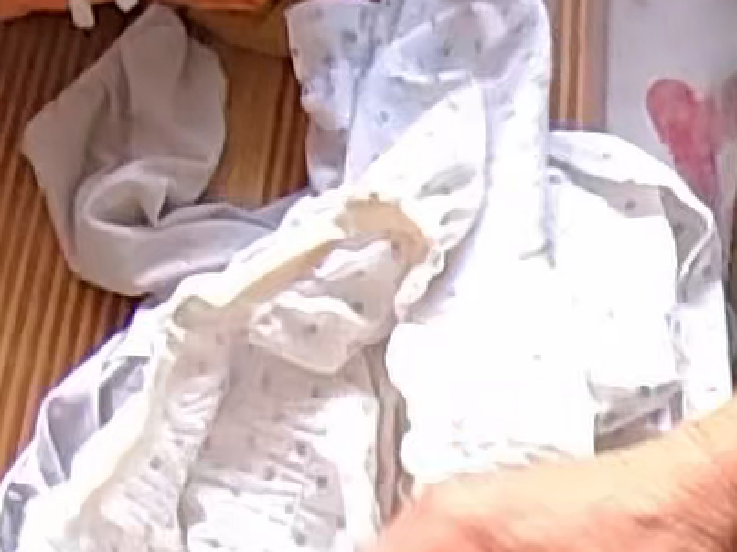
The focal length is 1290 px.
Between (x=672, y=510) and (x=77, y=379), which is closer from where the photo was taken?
(x=672, y=510)

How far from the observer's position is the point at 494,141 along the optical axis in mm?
601

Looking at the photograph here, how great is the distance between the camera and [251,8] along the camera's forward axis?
639 millimetres

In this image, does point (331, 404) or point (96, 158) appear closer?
point (331, 404)

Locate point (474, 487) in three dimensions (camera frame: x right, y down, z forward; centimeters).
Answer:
(2.6, 5.3, 32.9)

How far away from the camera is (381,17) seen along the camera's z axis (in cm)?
64.0

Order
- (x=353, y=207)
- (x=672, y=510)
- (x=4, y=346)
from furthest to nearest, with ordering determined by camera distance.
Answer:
(x=4, y=346), (x=353, y=207), (x=672, y=510)

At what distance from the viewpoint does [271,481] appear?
0.54m

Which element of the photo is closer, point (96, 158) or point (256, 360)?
point (256, 360)

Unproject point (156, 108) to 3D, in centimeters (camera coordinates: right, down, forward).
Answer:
(-10.4, -8.2, 62.4)

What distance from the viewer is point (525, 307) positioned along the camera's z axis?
55.8 cm

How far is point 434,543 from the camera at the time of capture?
32.1 centimetres

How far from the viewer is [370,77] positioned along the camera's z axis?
610mm

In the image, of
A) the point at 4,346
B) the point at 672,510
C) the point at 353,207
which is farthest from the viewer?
the point at 4,346

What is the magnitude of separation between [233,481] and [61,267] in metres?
0.14

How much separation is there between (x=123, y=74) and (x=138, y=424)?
0.19 meters

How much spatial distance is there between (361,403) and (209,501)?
0.251 ft

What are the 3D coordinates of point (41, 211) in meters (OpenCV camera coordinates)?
(-0.158, -0.031, 0.613)

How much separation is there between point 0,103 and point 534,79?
26.5cm

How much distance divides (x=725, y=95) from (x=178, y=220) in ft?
0.97

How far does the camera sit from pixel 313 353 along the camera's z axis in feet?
1.76

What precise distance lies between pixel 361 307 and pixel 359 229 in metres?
0.03

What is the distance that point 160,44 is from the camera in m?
0.64
